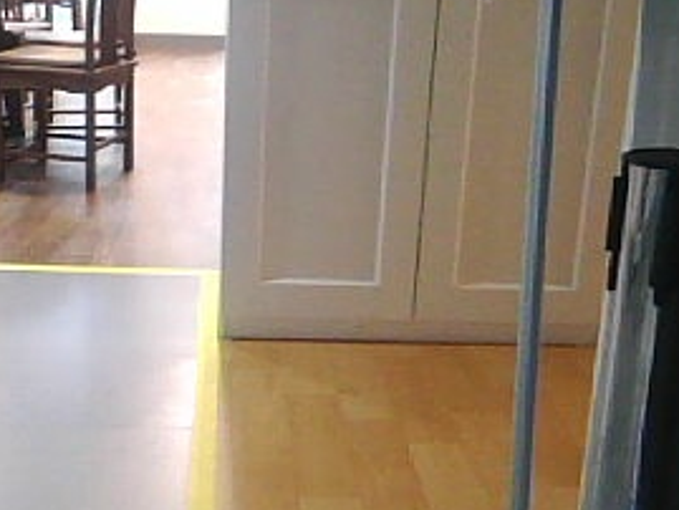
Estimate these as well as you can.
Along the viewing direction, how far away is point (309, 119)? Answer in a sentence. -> The distance from the camera to point (309, 119) is 2.92 meters.
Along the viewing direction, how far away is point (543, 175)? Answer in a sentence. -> The distance from the camera to point (543, 175) is 1.13 meters.
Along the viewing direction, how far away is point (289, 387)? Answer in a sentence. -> The distance from the camera to point (289, 387) is 2.77 meters.
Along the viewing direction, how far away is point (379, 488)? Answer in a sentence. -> The distance from the camera to point (379, 488) is 2.32 meters.
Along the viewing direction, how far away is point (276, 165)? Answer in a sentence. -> The distance from the camera to point (276, 165) is 2.95 meters.
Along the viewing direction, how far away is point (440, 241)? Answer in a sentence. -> The distance from the camera to point (440, 241) is 3.02 meters.
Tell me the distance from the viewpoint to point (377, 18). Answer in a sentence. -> In this image, the depth of point (377, 18) is roughly 2.86 meters.
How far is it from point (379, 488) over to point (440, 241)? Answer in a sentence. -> The direct distance between point (379, 488) and point (440, 241) works out to 0.86 meters.
